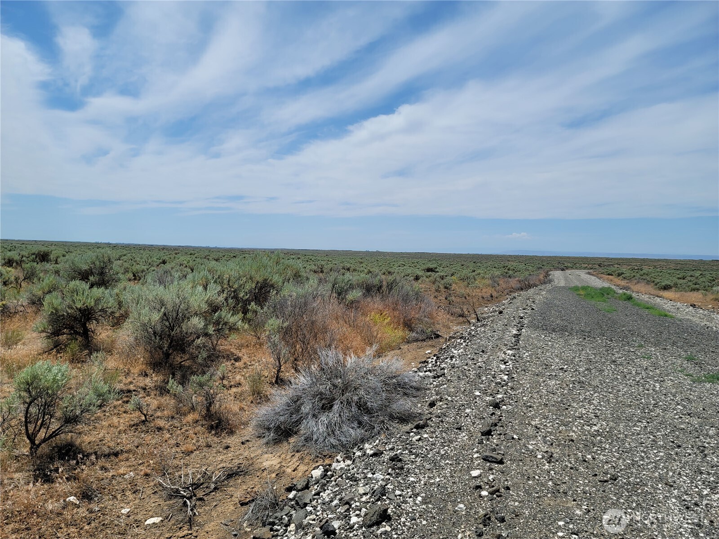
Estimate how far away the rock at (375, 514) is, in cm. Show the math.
Edge pixels: (363, 517), (389, 517)
Real size ≈ 15.8 cm
Apparent size = 389 − 363 = 26 px
Focal length ≈ 520 px
Distance = focal length × real size / apparent size = 520 × 15.8 / 26 = 316.0 cm
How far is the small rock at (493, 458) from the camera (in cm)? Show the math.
Edge pixels: (481, 456), (503, 459)
Real size ≈ 17.0 cm
Apparent size = √((503 − 481)² + (459 − 456)²) = 22 px
Distance = focal length × real size / apparent size = 520 × 17.0 / 22 = 401.8 cm
